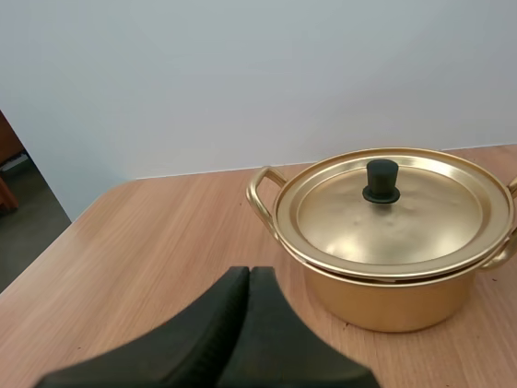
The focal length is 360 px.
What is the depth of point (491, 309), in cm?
25.6
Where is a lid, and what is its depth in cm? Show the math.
Location: (356, 224)
Opposite edges: (276, 214), (512, 214)
Apparent size = 512 - 276 = 236 px
Actual size ≈ 16.0 cm
Distance from the camera = focal length * actual size / apparent size = 360 * 16.0 / 236 = 24.4 cm
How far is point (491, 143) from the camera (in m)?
0.461
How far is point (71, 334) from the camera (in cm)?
29.7
